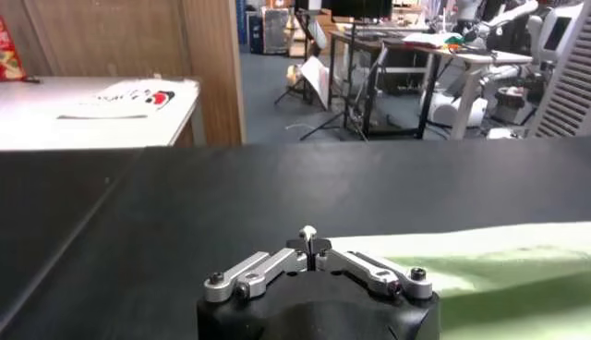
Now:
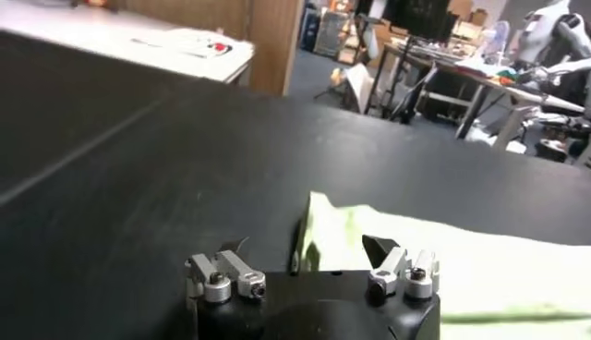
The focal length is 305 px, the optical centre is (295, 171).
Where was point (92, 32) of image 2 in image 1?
[13, 120]
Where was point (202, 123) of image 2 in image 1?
[153, 218]
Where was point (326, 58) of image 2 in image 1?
[278, 57]
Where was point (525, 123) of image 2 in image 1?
[482, 81]
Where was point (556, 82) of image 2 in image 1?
[499, 32]
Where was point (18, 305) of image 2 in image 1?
out of view
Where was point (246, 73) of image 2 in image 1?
[196, 113]
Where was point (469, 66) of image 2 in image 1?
[417, 41]
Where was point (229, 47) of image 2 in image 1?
[171, 93]
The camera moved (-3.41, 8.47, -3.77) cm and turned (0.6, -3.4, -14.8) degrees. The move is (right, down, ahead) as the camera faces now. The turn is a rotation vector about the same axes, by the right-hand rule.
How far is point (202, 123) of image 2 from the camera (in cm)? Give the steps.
Same point in image 1: (153, 218)
Lens distortion: small
Corrected for the turn = (153, 218) rotated by (-0.6, 3.4, 14.8) degrees = (167, 185)
Parallax in y = 185 - 123 = 62 px
Pixels from centre = 185 - 171 = 14 px
Depth = (focal length × move down - pixels from centre × move ahead) / parallax = (305 × 8.47 - 14 × (-3.77)) / 62 = (2583.35 - (-52.78)) / 62 = 2636.13 / 62 = 42.5 cm
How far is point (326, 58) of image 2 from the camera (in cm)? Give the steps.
Same point in image 1: (278, 57)
Lens distortion: small
Corrected for the turn = (278, 57) rotated by (-0.6, 3.4, 14.8) degrees = (325, 62)
Parallax in y = 62 - 58 = 4 px, too small to triangulate
Depth by eye ≈ 580.1 cm
